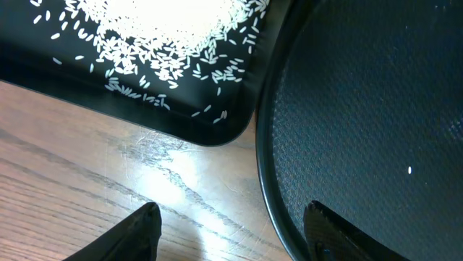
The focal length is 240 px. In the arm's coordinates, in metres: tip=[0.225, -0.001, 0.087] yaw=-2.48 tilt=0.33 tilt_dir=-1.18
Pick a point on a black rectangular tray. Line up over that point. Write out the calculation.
Black rectangular tray: pixel (210, 136)
Spot straight below the gripper: (220, 154)
Offset right in the image ≈ -0.007 m
Offset up in the image ≈ 0.018 m
Image right, in the arm's axes = (cos(yaw), sin(yaw)) = (cos(-2.48), sin(-2.48)) = (-0.789, -0.614)
Image up, in the arm's axes = (-sin(yaw), cos(yaw)) = (0.614, -0.789)
Move = offset right * image right + offset up * image up = -0.007 * (-0.789, -0.614) + 0.018 * (0.614, -0.789) = (0.017, -0.010) m
Goal = tip + move = (0.225, -0.001) + (0.017, -0.010) = (0.242, -0.011) m
Length of the move = sqrt(0.017^2 + (-0.010)^2) = 0.01972 m
Lined up before moving (within 0.02 m)? 0.01972 < 0.02, so yes
